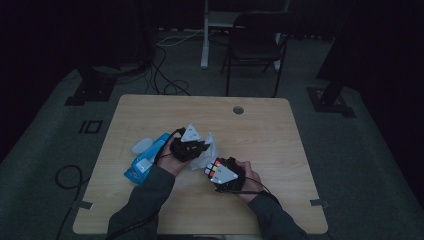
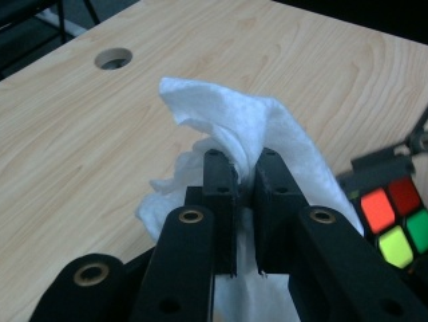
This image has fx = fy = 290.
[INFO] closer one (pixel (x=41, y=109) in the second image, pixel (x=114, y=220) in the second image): pixel (x=114, y=220) in the second image
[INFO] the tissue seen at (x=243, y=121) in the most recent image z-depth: 10 centimeters
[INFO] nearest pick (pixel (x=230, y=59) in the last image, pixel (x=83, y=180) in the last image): pixel (x=83, y=180) in the last image
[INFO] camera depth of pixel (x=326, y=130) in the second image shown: 29 centimeters
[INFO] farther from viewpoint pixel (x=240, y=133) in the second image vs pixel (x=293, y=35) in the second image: pixel (x=293, y=35) in the second image
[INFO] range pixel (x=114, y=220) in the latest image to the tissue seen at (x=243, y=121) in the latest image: 18 centimeters
